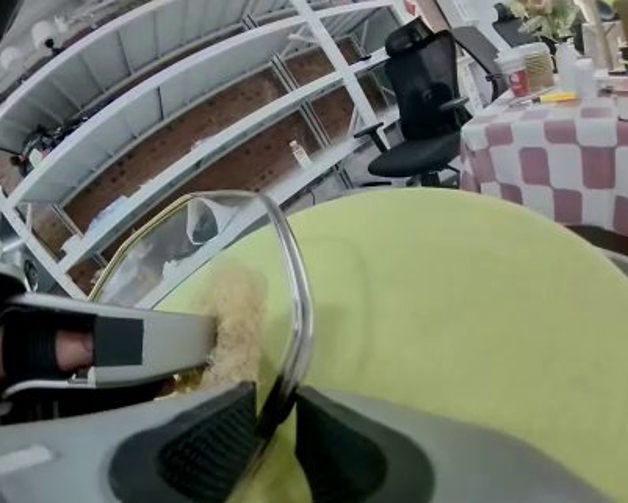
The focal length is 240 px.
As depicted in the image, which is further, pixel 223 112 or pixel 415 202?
pixel 223 112

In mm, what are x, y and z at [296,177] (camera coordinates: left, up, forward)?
(96, 439, 1380)

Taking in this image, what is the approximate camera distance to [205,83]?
1.282m

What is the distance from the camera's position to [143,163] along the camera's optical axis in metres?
1.358

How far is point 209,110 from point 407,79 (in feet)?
4.583

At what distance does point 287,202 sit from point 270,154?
16.86 inches

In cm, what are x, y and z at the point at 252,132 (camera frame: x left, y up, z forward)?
(44.3, 91.9, 167.0)

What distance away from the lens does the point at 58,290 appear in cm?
88.2

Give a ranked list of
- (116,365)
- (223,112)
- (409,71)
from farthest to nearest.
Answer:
(223,112) → (409,71) → (116,365)

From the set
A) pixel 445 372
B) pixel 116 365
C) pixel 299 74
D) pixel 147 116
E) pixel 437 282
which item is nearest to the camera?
pixel 116 365

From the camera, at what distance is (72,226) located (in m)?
1.096

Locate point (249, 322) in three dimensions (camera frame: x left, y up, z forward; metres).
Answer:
(0.034, -0.038, 0.119)

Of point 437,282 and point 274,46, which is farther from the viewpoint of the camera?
point 274,46

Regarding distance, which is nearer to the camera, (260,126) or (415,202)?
(415,202)

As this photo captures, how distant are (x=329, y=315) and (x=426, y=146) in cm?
133.5

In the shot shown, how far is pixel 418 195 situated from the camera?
0.240m

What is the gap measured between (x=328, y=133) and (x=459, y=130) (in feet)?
3.820

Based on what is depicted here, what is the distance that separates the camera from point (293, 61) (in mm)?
1780

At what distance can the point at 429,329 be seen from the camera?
12.7 cm

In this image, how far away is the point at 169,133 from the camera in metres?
1.417

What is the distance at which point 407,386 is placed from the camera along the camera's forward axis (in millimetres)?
107

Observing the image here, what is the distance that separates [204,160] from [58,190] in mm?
974

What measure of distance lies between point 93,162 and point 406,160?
1796 millimetres
